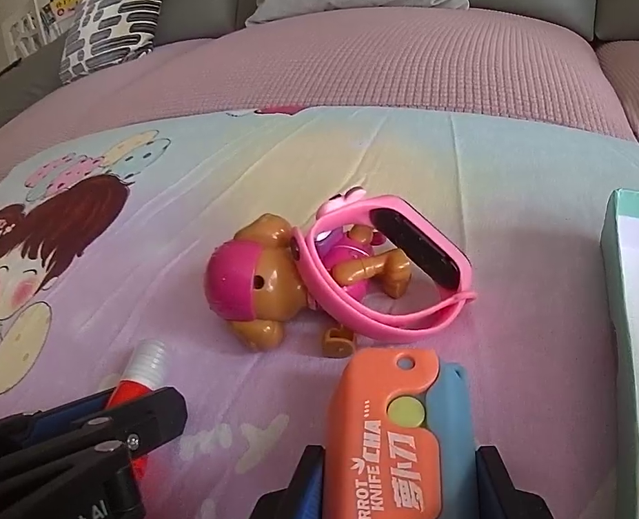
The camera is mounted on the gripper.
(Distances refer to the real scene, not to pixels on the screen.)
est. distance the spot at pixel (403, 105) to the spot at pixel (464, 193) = 17 centimeters.
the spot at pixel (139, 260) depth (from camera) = 22 centimeters.
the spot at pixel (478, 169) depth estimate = 22 centimeters.
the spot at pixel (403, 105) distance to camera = 34 centimeters.
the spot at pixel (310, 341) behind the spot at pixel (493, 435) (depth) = 4 centimeters.
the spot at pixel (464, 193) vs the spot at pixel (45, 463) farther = The spot at pixel (464, 193).
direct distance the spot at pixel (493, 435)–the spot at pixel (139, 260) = 20 centimeters.
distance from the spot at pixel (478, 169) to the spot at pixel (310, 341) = 13 centimeters.
